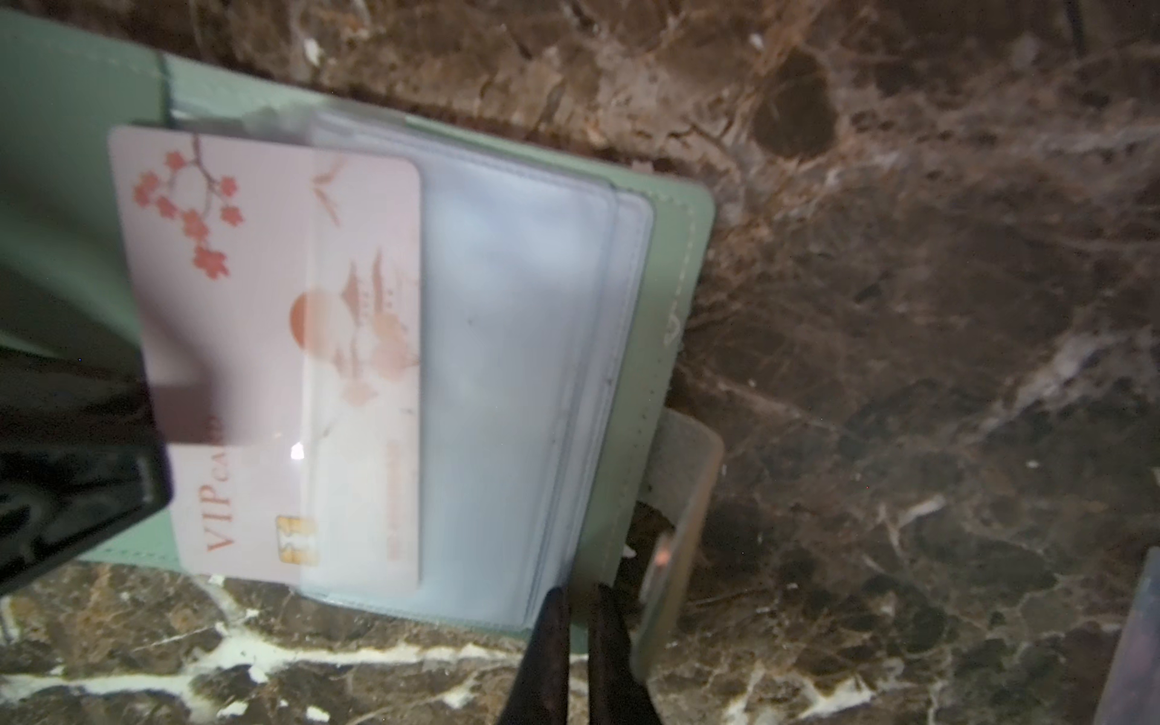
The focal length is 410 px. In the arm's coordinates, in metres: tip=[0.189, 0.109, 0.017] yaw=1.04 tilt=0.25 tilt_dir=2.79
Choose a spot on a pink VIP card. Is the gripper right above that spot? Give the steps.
Pink VIP card: at (272, 235)
Going straight down, the gripper lands at: (572, 580)
Error right in the picture ≈ -0.054 m
Error up in the picture ≈ 0.078 m
Picture right, in the arm's axes = (cos(yaw), sin(yaw)) = (cos(1.04), sin(1.04)) = (0.506, 0.862)
Picture up, in the arm's axes = (-sin(yaw), cos(yaw)) = (-0.862, 0.506)
Move = error right * picture right + error up * picture up = -0.054 * (0.506, 0.862) + 0.078 * (-0.862, 0.506) = (-0.095, -0.007) m
Goal = tip + move = (0.189, 0.109) + (-0.095, -0.007) = (0.094, 0.102) m
Length of the move = sqrt((-0.095)^2 + (-0.007)^2) = 0.095 m
Lined up (within 0.02 m)? 0.095 >= 0.02, so no
